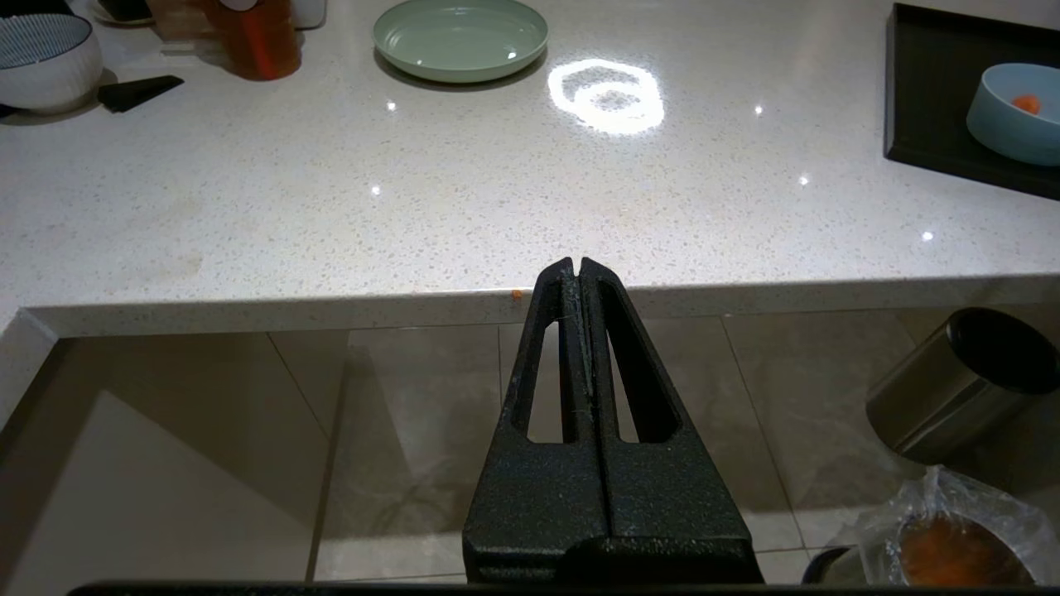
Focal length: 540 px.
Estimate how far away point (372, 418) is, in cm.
127.6
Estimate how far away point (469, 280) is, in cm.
40.1
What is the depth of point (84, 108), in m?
0.535
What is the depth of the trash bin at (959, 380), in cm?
104.6
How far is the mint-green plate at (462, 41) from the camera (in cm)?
60.0
